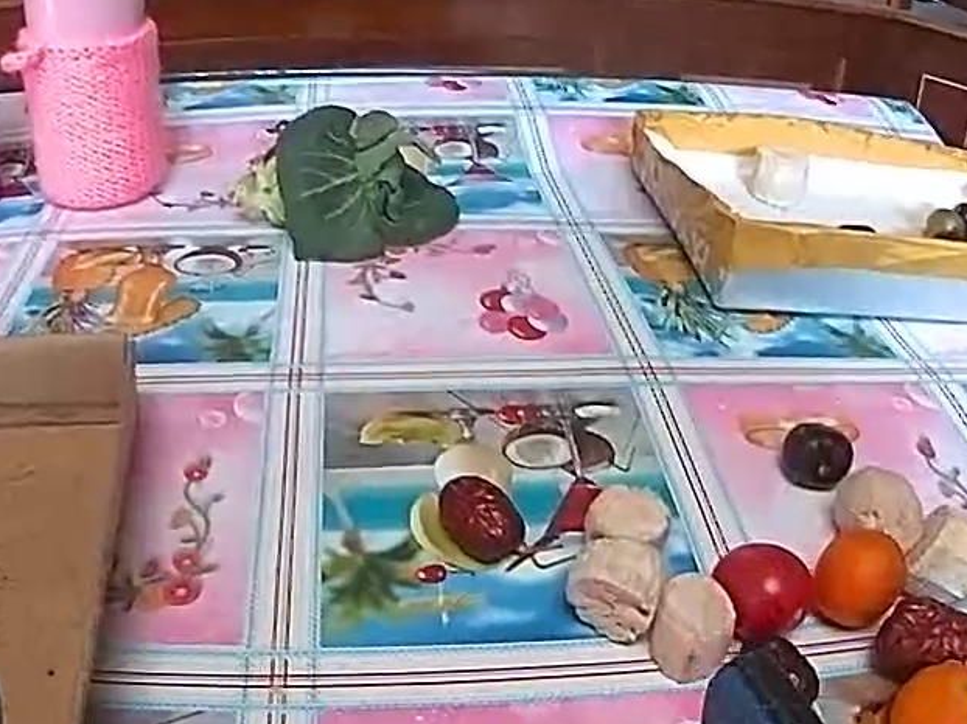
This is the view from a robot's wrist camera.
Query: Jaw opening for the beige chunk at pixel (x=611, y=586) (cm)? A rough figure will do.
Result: 3
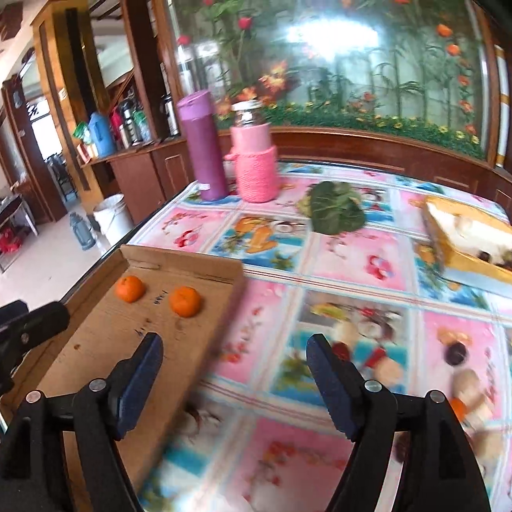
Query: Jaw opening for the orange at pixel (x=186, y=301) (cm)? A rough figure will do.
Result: 4
